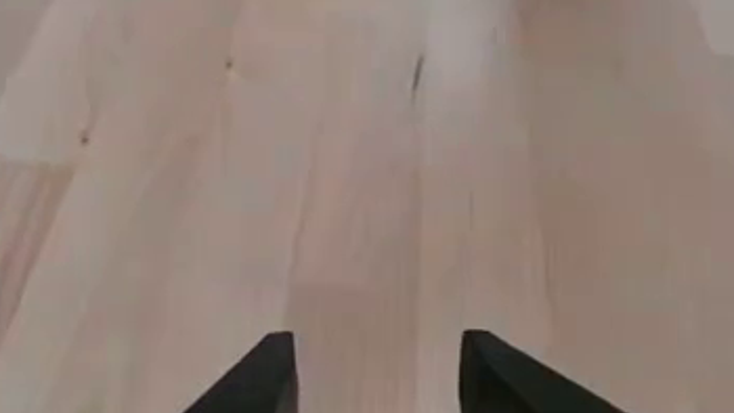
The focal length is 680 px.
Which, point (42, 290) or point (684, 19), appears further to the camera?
point (684, 19)

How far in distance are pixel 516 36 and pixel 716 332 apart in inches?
6.76

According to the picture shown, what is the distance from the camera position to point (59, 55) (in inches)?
12.30

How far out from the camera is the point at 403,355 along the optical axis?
0.232 m

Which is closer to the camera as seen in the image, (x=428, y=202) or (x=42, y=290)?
(x=42, y=290)

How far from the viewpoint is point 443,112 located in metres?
0.312

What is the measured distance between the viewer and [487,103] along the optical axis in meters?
0.319

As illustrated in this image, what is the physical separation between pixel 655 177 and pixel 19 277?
0.842ft

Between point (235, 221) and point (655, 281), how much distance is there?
160 mm

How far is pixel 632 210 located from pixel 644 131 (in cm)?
5.0

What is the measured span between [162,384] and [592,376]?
0.473 feet

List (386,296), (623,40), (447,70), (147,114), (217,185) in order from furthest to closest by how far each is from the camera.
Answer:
(623,40), (447,70), (147,114), (217,185), (386,296)

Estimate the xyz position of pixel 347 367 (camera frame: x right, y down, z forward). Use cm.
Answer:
(-0.7, 5.4, 22.7)

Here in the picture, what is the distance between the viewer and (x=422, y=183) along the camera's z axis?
0.284m

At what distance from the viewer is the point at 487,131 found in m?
0.308

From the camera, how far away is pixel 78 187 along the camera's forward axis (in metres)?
0.263

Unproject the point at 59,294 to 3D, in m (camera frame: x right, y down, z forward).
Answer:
(-0.109, 0.031, 0.232)

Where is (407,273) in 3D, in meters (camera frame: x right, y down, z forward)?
(0.015, 0.025, 0.254)

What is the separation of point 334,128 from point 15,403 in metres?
0.166

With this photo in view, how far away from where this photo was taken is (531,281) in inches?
10.15

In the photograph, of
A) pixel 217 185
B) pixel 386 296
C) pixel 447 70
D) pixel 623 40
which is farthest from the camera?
pixel 623 40

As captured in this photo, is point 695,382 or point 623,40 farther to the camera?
point 623,40

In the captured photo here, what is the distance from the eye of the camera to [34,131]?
28.1 cm
